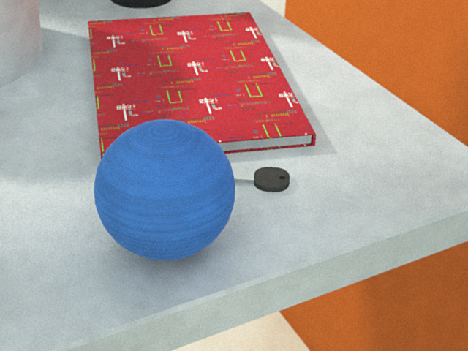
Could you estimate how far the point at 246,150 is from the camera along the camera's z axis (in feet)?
1.616

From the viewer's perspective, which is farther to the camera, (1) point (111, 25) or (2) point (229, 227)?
(1) point (111, 25)

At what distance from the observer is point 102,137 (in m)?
0.485

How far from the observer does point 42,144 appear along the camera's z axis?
1.623 feet

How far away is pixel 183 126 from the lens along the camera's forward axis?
0.381m

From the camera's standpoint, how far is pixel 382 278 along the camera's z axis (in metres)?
1.230

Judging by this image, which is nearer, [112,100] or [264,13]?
[112,100]

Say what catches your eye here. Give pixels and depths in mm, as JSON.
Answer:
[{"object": "ball", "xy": [164, 189], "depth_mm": 358}]

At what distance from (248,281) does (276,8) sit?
8.957 feet

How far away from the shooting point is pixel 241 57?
58.5 cm

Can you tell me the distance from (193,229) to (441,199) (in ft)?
0.554

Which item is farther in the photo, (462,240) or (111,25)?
(111,25)

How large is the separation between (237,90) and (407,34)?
0.548m

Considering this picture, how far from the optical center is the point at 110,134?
0.488 m

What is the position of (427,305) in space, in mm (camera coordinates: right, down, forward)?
(290, 195, 1138)

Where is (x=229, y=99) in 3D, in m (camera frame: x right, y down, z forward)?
(-0.003, -0.053, 0.530)

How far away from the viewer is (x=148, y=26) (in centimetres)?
62.9

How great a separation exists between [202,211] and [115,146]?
0.055 meters
